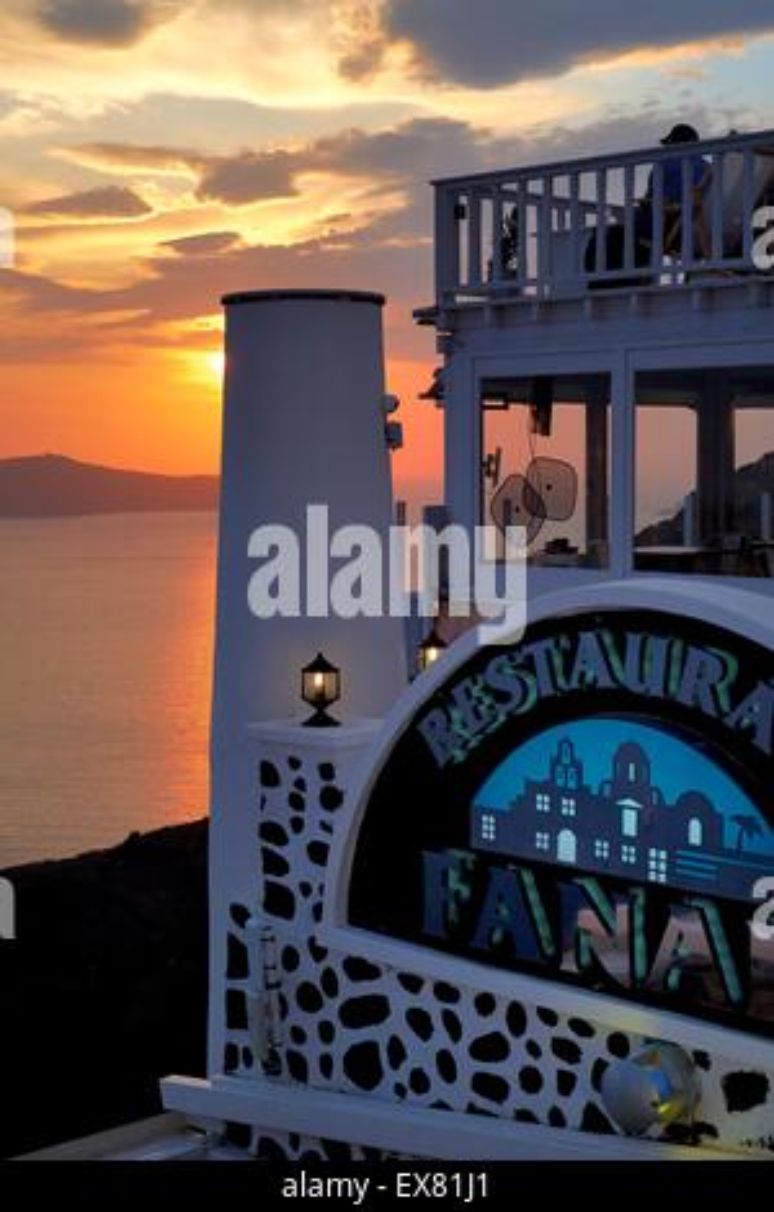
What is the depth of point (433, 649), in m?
11.625
